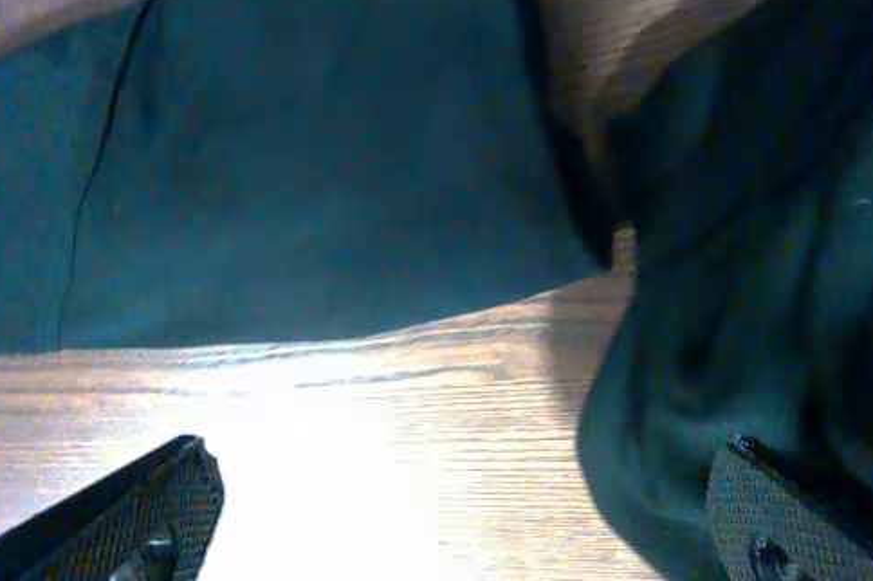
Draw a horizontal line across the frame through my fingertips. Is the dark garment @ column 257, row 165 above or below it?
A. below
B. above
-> B. above
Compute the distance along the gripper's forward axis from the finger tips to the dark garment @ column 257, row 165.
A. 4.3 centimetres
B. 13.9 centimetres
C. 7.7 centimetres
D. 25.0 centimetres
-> C. 7.7 centimetres
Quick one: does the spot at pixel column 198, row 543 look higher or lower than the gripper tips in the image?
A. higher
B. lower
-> B. lower
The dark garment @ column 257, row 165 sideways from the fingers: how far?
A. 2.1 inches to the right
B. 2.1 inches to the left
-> B. 2.1 inches to the left
